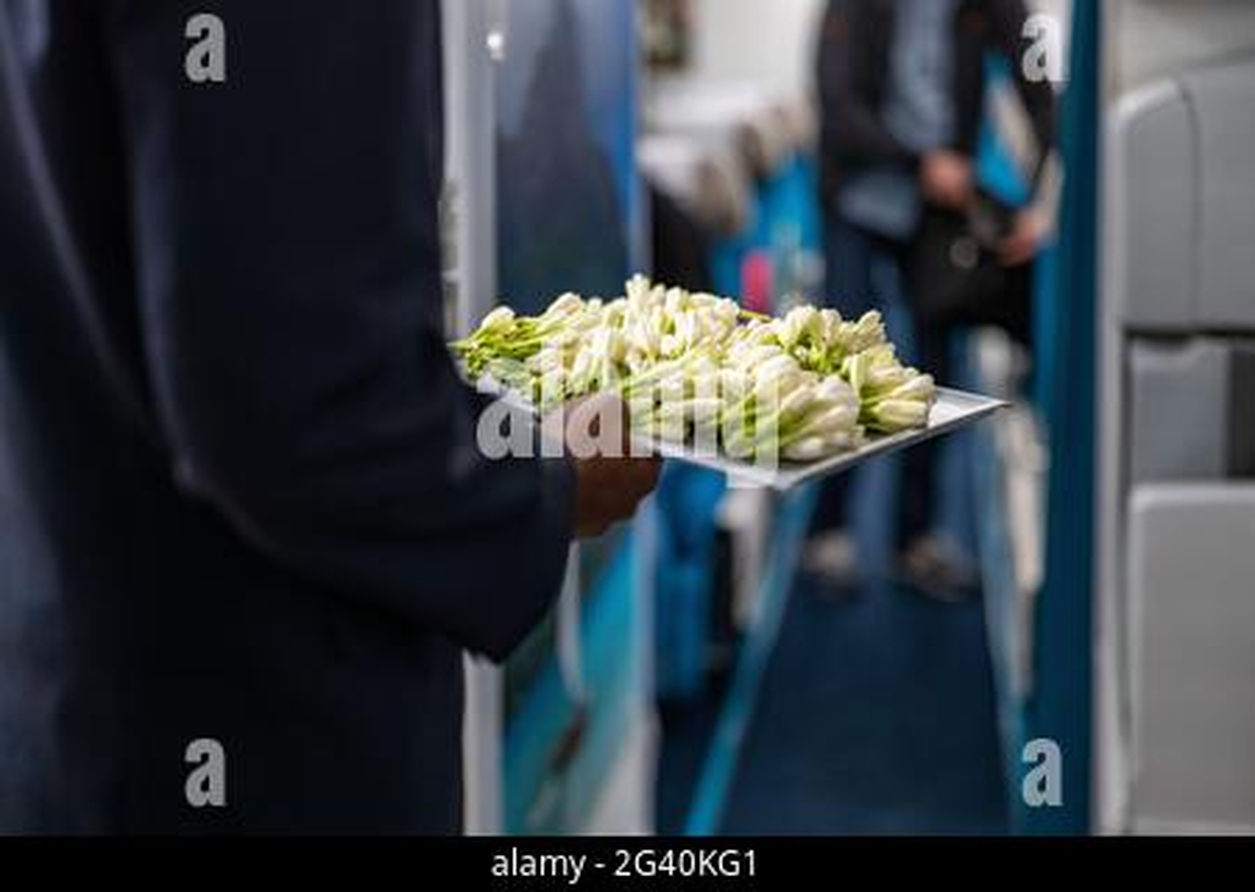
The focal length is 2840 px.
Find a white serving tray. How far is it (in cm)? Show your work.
Pixel: (838, 464)
Opposite edges: (486, 391), (1005, 408)
Size in pixels = sqrt((1005 - 486)^2 + (408 - 391)^2) = 519 px
True size ≈ 37.6 cm
Distance from the camera = focal length * true size / size in pixels = 2840 * 37.6 / 519 = 205.7 cm
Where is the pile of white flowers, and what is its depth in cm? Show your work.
Pixel: (712, 372)
Opposite edges: (455, 344), (930, 400)
Size in pixels = sqrt((930 - 455)^2 + (400 - 344)^2) = 478 px
True size ≈ 34.8 cm
Distance from the camera = focal length * true size / size in pixels = 2840 * 34.8 / 478 = 206.8 cm
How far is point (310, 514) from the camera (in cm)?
181.6
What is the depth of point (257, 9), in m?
1.776
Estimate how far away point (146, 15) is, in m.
1.756
